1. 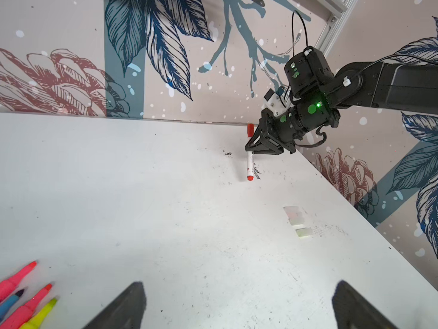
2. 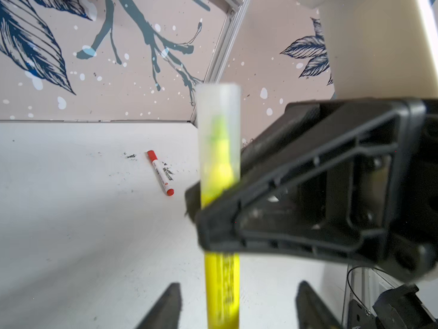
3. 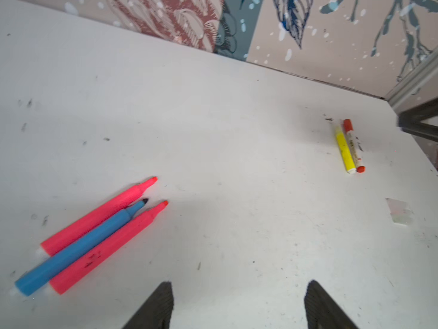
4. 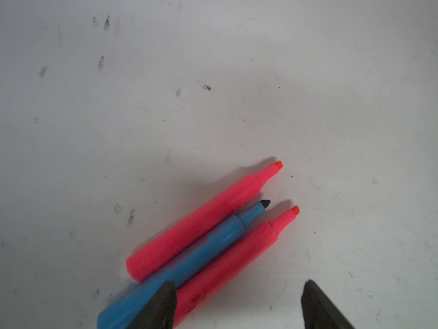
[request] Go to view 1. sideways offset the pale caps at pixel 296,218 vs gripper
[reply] right 14.8 centimeters
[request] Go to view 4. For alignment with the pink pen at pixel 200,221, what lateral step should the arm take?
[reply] left 2.2 centimeters
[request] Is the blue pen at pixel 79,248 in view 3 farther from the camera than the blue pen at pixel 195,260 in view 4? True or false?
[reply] true
